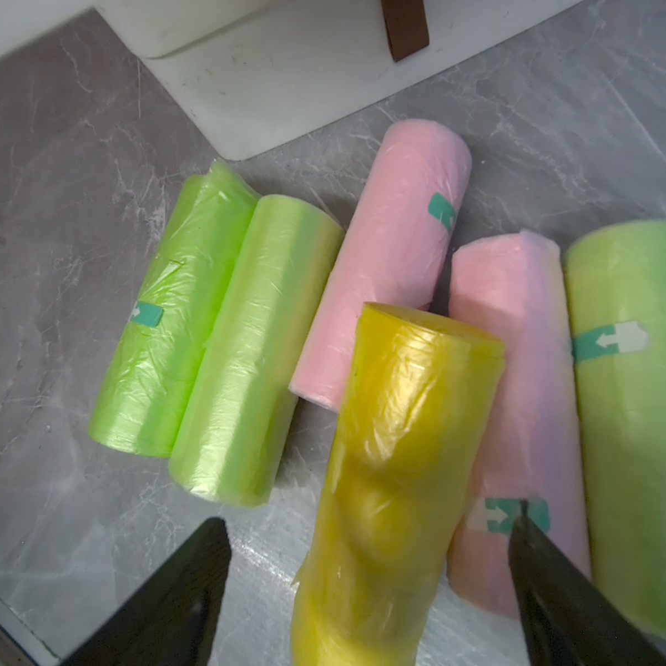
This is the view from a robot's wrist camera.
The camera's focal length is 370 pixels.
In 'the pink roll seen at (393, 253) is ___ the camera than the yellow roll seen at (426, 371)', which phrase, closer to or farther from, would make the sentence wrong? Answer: closer to
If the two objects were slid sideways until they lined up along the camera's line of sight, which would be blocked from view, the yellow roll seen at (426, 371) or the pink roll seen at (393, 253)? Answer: the pink roll
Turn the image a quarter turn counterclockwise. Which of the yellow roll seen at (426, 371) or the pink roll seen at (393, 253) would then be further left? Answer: the pink roll
